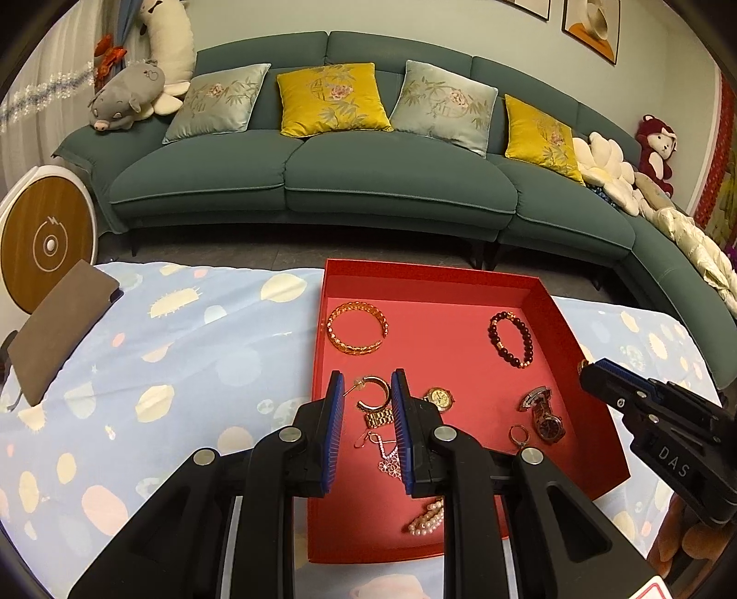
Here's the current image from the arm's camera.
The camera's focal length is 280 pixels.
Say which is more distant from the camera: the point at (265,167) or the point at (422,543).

Farther: the point at (265,167)

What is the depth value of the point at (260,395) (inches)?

It's roughly 8 inches from the lens.

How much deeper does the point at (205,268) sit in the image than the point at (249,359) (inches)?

by 3 inches

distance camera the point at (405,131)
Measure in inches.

Roughly 38 inches.

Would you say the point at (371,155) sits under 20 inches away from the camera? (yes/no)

no

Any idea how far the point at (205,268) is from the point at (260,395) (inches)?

About 8 inches.

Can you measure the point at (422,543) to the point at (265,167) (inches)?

Around 34 inches.

